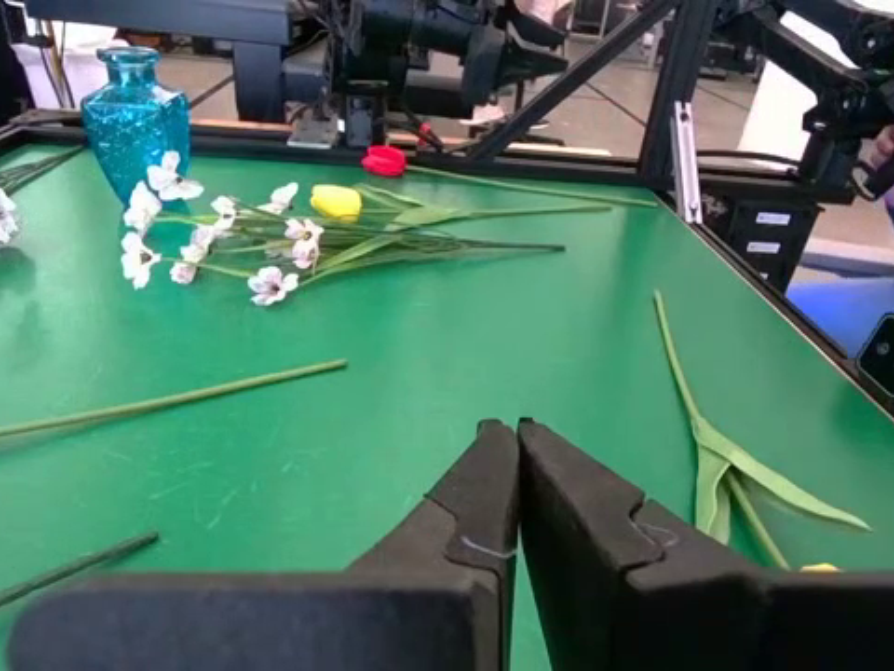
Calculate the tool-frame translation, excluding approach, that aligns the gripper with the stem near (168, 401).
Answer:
168 millimetres to the left and 83 millimetres down
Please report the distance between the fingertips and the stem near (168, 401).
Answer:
267 millimetres
